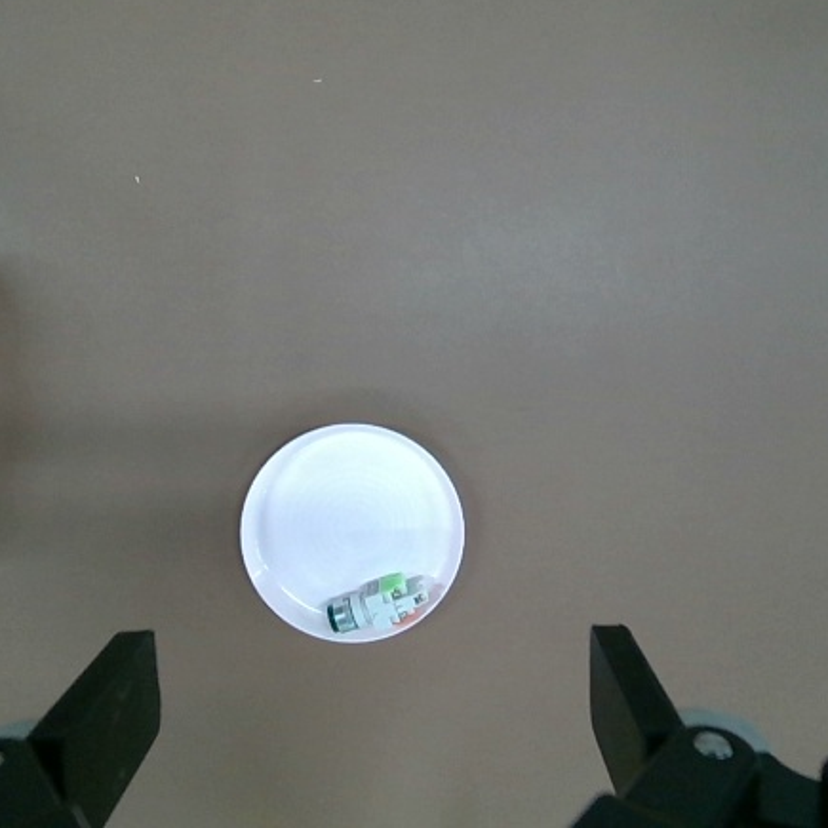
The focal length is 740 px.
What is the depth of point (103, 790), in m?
0.124
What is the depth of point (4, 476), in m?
0.614
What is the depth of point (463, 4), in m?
0.599
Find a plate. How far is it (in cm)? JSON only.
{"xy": [353, 505], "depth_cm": 62.1}
